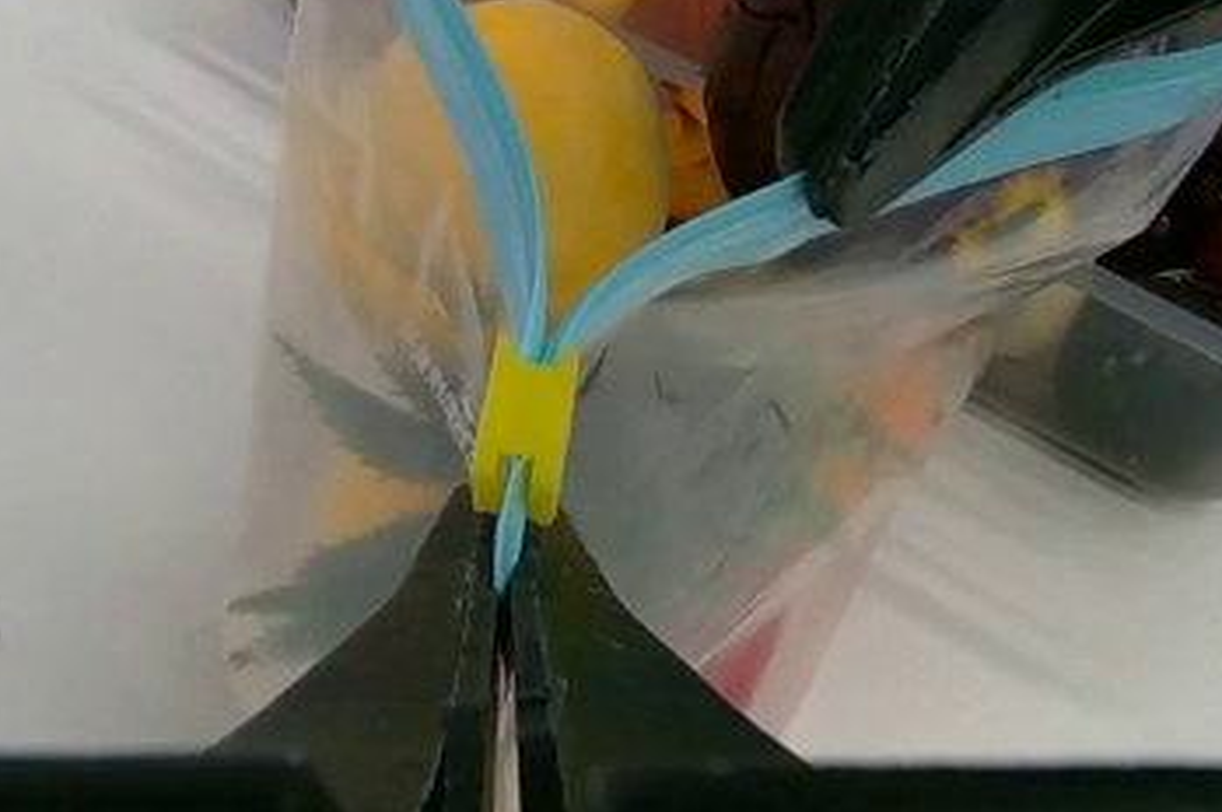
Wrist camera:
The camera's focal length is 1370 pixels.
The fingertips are 0.19 meters off the work surface.
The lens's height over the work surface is 0.32 meters.
